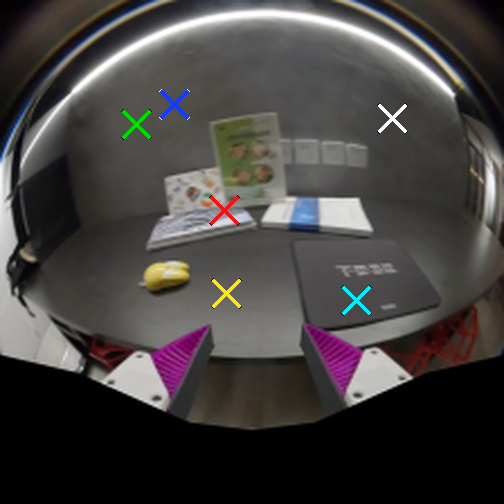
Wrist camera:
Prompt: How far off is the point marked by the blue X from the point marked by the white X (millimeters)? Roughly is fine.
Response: Somewhere around 881 mm.

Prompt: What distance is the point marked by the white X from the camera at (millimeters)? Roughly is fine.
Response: 497 mm from the camera.

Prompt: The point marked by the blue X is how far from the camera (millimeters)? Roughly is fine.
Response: Around 539 mm.

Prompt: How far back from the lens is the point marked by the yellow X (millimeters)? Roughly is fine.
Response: Approximately 329 mm.

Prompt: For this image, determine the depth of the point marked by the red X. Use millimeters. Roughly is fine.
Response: It's roughly 652 mm from the lens.

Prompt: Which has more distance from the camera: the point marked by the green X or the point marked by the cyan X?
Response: The point marked by the green X is farther.

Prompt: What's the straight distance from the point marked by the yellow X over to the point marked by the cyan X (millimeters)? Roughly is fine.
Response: My estimate is 219 mm.

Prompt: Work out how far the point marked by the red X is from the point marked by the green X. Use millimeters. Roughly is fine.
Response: ~545 mm

